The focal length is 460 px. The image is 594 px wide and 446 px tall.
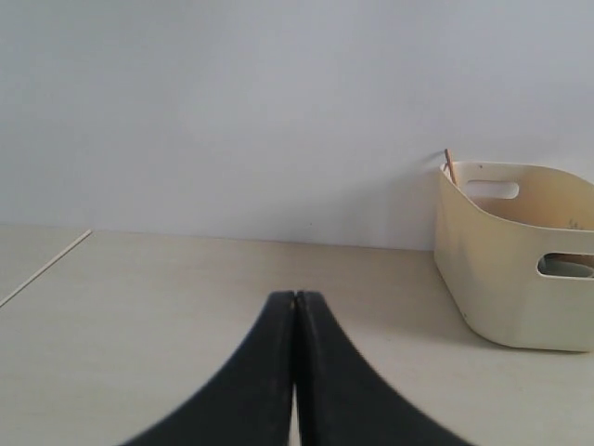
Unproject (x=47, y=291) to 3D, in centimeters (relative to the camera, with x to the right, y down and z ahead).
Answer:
(-29.1, 10.4, 54.2)

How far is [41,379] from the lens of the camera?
407 millimetres

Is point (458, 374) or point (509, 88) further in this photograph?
point (509, 88)

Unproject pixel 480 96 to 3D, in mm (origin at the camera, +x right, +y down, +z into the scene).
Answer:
(236, -136, 588)

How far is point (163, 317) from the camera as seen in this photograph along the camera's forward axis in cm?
50.1

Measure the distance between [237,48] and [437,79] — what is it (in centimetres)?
25.8

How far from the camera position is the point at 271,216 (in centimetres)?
67.4

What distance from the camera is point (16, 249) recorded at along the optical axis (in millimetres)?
638

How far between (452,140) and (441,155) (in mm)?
24

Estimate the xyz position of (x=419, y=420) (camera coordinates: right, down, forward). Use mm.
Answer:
(17, 31, 65)

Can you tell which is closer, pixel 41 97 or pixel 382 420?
pixel 382 420

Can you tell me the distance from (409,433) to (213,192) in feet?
2.037

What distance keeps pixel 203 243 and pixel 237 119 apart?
0.625ft

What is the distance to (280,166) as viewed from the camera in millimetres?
643

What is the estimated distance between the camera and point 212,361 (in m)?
0.436

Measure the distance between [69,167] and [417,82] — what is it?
0.501 metres

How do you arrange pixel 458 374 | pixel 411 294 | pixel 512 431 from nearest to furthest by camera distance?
pixel 512 431, pixel 458 374, pixel 411 294

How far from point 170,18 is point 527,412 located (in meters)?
0.571

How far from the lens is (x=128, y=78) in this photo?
61.2 cm

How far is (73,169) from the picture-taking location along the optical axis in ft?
2.193

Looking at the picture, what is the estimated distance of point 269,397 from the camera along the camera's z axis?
0.070m

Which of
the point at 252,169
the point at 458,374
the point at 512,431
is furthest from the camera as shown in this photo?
the point at 252,169
